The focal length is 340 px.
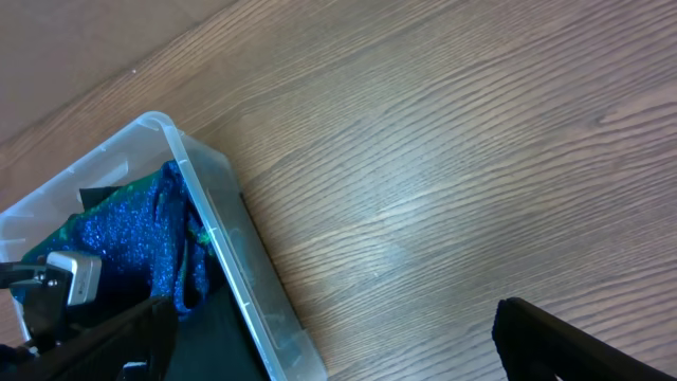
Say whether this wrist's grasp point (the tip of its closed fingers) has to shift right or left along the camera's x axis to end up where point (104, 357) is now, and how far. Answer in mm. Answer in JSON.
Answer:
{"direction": "left", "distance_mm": 45}

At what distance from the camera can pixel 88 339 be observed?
6.7 centimetres

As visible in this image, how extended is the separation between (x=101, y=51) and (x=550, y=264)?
2.216 feet

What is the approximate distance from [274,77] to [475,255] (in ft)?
1.170

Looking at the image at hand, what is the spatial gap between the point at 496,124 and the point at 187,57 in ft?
1.500

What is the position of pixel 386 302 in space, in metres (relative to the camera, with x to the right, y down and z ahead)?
(0.064, 0.140, 0.425)

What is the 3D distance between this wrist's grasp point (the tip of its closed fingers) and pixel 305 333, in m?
0.379

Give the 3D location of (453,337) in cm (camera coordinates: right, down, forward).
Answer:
(13.9, 17.5, 40.3)

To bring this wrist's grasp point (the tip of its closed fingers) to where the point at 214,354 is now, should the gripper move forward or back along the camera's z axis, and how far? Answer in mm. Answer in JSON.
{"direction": "forward", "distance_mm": 234}

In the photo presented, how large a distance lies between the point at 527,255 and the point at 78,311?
0.467 meters

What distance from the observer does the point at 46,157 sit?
0.589 meters

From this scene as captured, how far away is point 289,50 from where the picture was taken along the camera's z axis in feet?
1.598

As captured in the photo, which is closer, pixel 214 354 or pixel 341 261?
pixel 214 354

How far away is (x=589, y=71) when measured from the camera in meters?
0.388

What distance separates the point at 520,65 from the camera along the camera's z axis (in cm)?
40.8

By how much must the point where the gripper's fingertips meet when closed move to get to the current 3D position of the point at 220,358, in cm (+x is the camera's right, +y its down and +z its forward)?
(-11.0, 12.7, 23.2)

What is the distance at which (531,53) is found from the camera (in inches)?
15.97

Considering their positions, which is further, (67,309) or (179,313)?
(179,313)

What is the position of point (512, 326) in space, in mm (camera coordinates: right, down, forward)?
(45, 35, 87)

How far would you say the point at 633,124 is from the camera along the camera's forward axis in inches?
14.71

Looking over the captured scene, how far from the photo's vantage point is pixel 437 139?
1.396 ft

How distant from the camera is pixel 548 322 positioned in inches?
2.93

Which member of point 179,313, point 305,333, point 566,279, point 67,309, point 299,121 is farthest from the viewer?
point 299,121

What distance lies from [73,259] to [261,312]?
0.178 metres

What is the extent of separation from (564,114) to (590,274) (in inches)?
7.12

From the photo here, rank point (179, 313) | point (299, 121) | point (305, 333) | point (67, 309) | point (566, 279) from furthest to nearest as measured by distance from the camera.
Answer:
point (299, 121) > point (305, 333) > point (566, 279) > point (179, 313) > point (67, 309)

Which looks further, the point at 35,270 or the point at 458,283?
the point at 458,283
